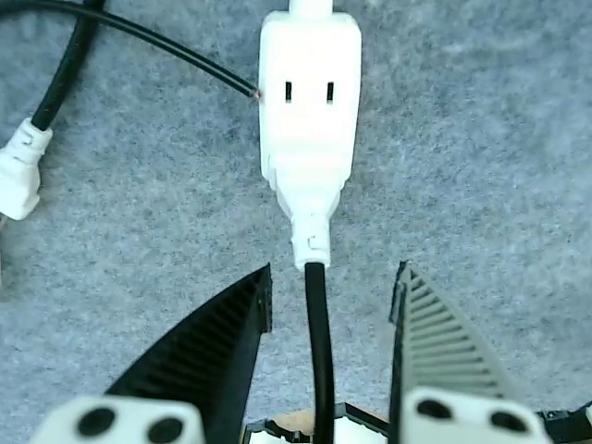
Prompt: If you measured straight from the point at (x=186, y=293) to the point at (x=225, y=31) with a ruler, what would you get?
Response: 4.7 in

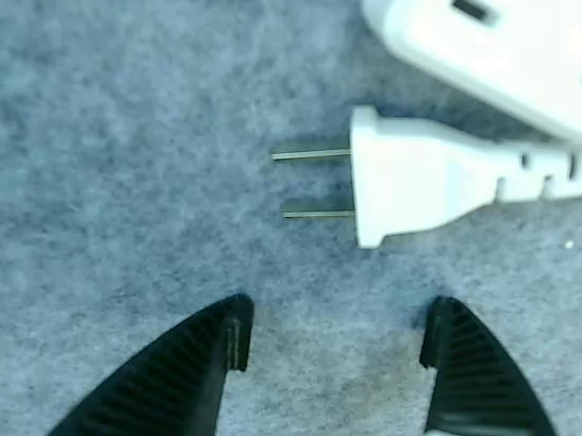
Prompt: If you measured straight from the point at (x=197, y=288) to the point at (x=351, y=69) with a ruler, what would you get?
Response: 2.5 in

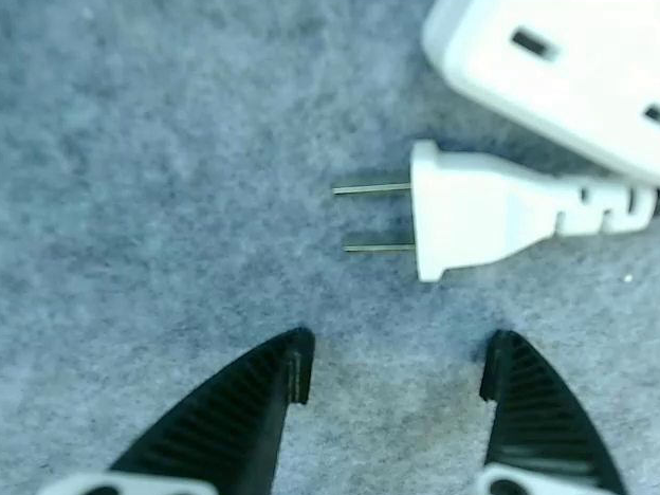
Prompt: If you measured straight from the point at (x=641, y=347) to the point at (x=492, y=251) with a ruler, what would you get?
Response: 2.6 in

